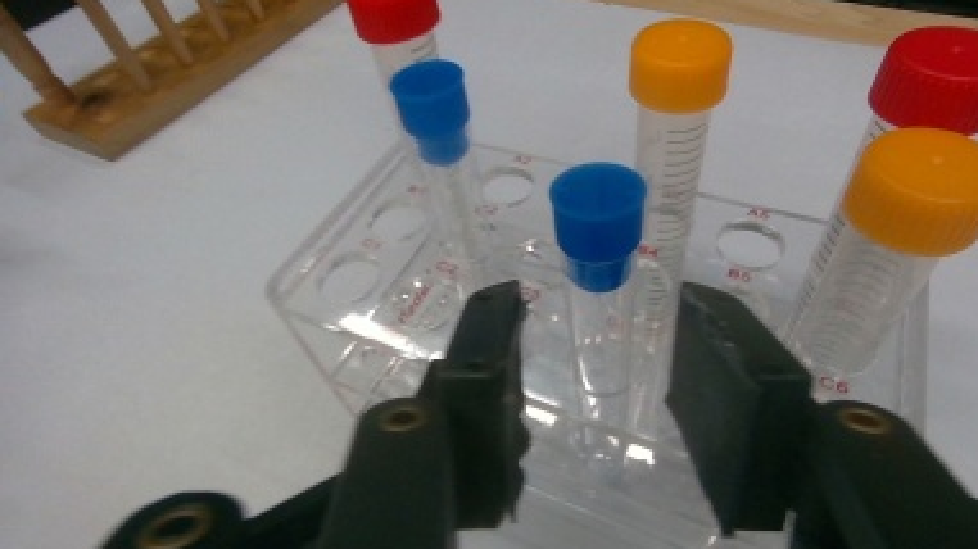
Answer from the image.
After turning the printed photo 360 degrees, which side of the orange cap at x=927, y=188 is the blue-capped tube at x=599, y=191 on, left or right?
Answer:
left
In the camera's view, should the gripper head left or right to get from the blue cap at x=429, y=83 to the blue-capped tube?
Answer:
right
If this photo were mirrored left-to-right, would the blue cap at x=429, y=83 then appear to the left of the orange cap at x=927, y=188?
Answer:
no
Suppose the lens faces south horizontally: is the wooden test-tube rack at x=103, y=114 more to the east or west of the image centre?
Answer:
east
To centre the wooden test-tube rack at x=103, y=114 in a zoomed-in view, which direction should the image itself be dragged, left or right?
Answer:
right
